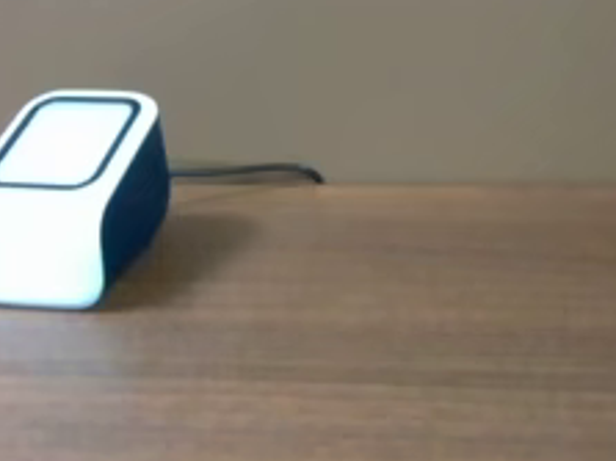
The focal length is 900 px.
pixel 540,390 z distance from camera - 0.41 meters
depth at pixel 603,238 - 0.53 meters
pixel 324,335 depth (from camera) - 0.47 meters
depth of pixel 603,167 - 0.60 meters
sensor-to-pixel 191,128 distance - 0.66 meters
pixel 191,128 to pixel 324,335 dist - 0.24 meters
